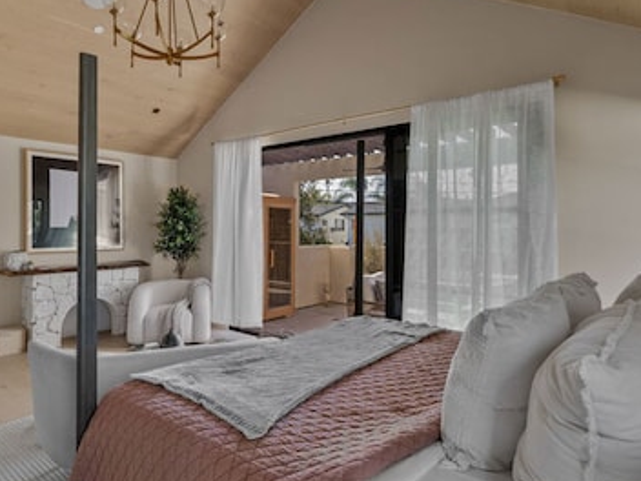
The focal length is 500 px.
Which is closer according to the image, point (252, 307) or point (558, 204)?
point (558, 204)

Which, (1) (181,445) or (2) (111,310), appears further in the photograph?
(2) (111,310)

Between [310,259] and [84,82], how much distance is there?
4658 mm

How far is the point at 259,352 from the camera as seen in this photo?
7.20ft

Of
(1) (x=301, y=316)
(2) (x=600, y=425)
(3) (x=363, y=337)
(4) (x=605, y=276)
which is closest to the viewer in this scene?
(2) (x=600, y=425)

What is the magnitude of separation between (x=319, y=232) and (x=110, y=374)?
4031 mm

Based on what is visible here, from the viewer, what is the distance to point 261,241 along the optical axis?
528cm

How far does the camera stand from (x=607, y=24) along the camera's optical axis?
3257 millimetres

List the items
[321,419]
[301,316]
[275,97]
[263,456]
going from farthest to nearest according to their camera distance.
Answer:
[301,316] → [275,97] → [321,419] → [263,456]

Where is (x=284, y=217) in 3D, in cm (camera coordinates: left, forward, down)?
(44, 590, -27)

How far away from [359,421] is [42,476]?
1.97m

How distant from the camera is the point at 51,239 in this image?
5216mm

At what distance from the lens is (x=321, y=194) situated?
5610 millimetres

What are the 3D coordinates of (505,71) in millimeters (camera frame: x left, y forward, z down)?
(-1294, 3651, -1200)

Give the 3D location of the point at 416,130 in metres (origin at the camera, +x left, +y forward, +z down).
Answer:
(-0.73, 3.98, -0.86)

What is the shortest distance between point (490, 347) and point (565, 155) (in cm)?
256

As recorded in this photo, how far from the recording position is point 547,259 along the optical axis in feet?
11.2

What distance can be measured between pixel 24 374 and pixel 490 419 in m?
4.19

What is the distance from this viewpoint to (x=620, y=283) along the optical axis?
3.33m

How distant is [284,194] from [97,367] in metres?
4.18

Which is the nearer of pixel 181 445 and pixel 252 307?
pixel 181 445

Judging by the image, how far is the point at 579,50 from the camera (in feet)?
11.0

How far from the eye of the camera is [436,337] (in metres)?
2.56
